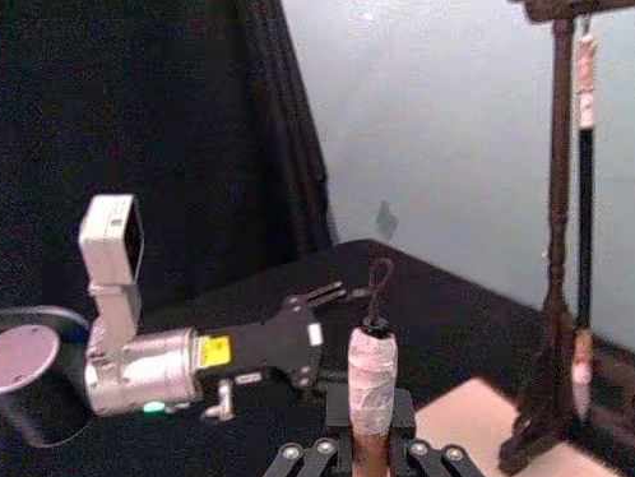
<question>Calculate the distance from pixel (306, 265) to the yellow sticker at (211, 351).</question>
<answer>~48.5 centimetres</answer>
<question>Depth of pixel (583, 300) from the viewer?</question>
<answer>~32.0 centimetres</answer>
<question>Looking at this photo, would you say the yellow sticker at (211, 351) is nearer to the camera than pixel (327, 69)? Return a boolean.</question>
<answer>true</answer>
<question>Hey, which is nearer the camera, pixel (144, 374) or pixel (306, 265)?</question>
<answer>pixel (144, 374)</answer>
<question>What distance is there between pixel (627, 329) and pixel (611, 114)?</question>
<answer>~22.0 centimetres</answer>
